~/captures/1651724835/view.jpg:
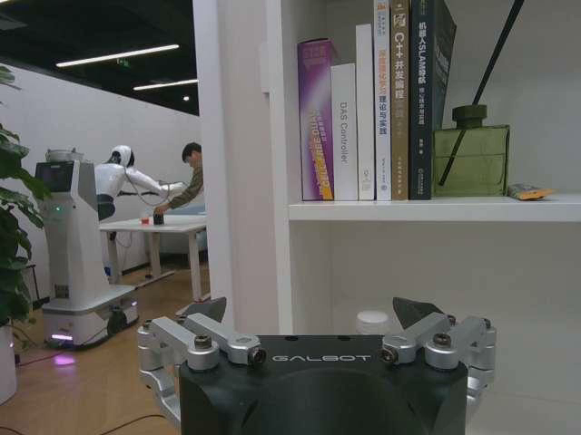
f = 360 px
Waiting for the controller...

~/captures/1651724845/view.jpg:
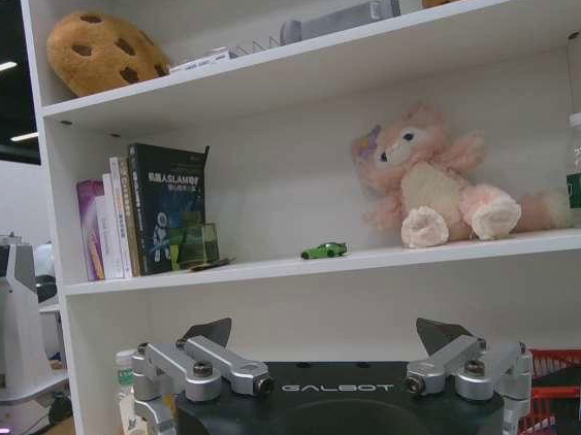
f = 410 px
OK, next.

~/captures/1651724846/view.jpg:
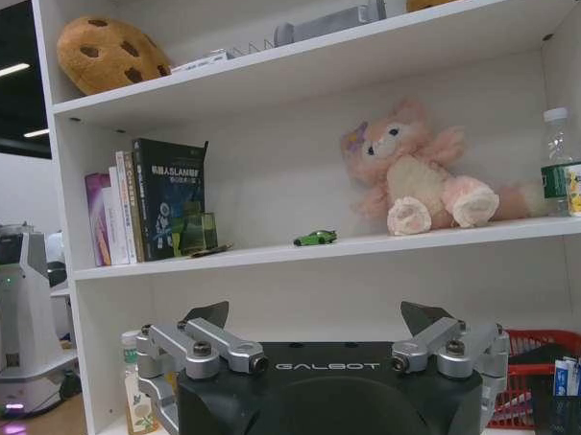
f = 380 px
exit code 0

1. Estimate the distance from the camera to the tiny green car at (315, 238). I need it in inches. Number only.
26.6
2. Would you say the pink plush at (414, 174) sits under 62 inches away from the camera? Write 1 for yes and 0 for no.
1
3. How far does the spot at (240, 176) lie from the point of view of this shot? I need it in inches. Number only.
36.4
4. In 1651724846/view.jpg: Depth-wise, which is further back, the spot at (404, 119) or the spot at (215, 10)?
spot at (215, 10)
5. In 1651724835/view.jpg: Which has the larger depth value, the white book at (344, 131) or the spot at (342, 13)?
spot at (342, 13)
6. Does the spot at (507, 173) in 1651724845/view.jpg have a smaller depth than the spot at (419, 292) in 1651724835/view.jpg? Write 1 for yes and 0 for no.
0
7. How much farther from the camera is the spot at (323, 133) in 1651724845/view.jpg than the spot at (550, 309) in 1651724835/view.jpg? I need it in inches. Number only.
12.0
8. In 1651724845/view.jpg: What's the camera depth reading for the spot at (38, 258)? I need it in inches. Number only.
118.8
